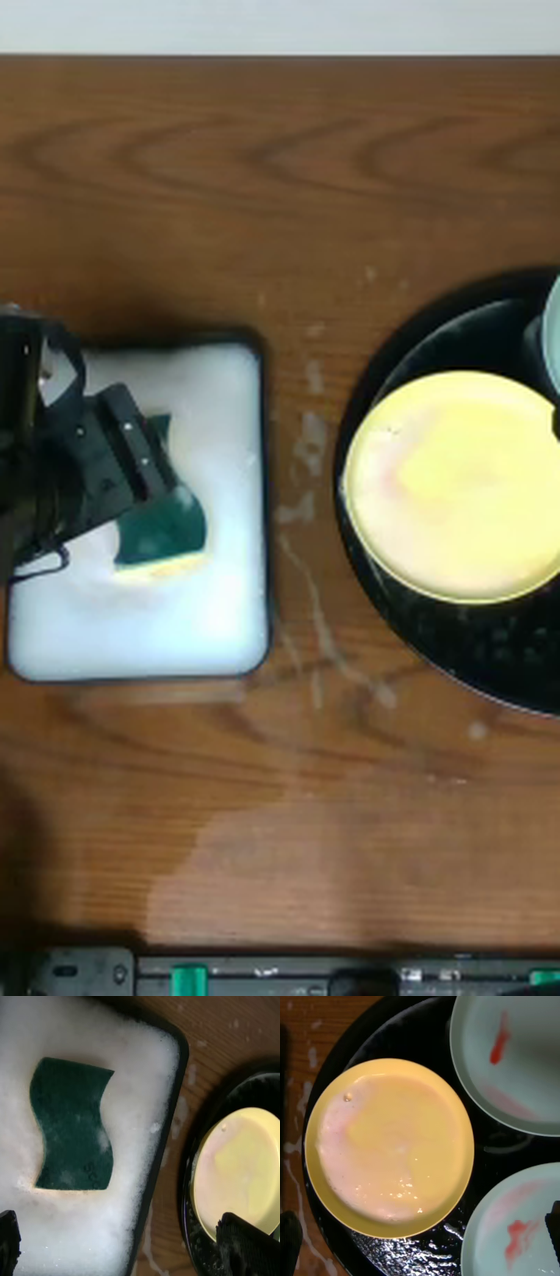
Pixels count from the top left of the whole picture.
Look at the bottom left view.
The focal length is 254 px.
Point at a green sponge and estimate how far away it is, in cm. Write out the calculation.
Position in the image: (71, 1124)
Edge pixels: (71, 1190), (71, 1061)
Size in pixels = 1190 − 1061 = 129 px
Actual size ≈ 11.2 cm
Distance from the camera = focal length × actual size / size in pixels = 254 × 11.2 / 129 = 22.1 cm
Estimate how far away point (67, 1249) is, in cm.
22.8
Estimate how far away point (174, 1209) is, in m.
0.31
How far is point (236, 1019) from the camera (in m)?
0.34
